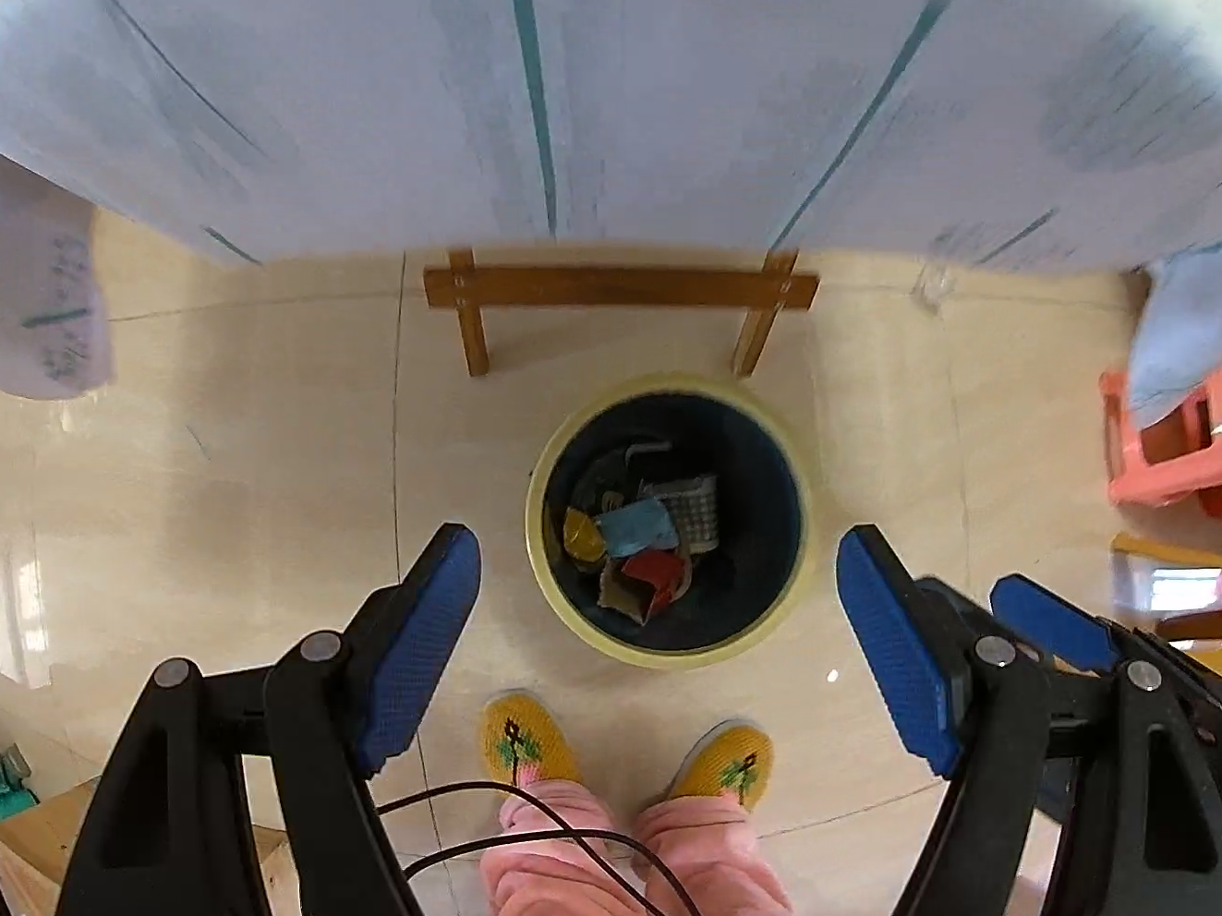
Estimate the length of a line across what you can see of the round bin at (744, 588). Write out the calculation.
Physical size ≈ 23.5 cm
Edges: (666, 375), (666, 668)
Size in pixels = 668 - 375 = 293 px
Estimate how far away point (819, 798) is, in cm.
61.3
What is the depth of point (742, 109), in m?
0.127
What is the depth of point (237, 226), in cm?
15.3
